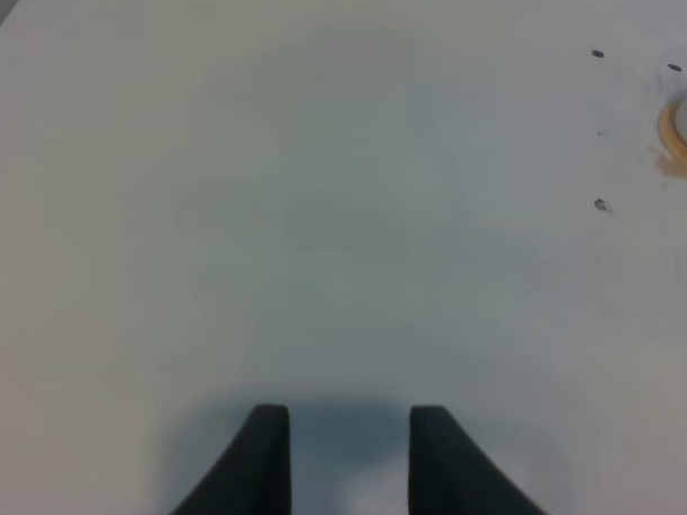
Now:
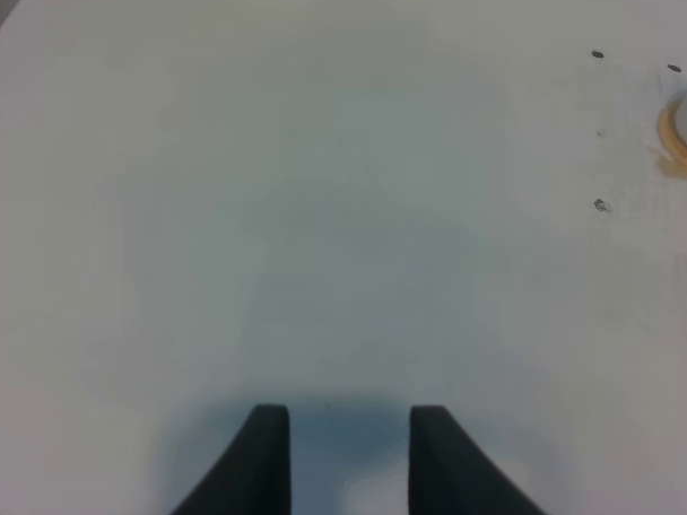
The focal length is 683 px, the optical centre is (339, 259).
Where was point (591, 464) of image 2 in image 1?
[591, 464]
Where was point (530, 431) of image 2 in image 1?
[530, 431]
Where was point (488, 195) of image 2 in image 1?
[488, 196]
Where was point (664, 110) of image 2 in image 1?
[665, 109]
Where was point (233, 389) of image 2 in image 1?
[233, 388]
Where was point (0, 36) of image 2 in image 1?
[2, 38]
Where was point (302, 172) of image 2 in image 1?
[302, 172]
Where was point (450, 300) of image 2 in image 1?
[450, 300]
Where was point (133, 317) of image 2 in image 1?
[134, 318]
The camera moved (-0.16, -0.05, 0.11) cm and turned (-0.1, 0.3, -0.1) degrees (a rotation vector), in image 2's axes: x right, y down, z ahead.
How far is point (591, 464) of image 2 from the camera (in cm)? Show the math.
Match in image 1: (591, 464)
Lens distortion: small
Corrected for the turn = (591, 464) rotated by (0.1, -0.3, 0.1) degrees = (586, 463)
Disparity in x = 586 − 591 = -5 px, too small to triangulate
Depth ≈ 32.9 cm
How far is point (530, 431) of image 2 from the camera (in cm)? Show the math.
Match in image 1: (530, 431)
Lens distortion: small
Corrected for the turn = (530, 431) rotated by (0.1, -0.3, 0.1) degrees = (526, 430)
Disparity in x = 526 − 530 = -4 px, too small to triangulate
Depth ≈ 33.6 cm
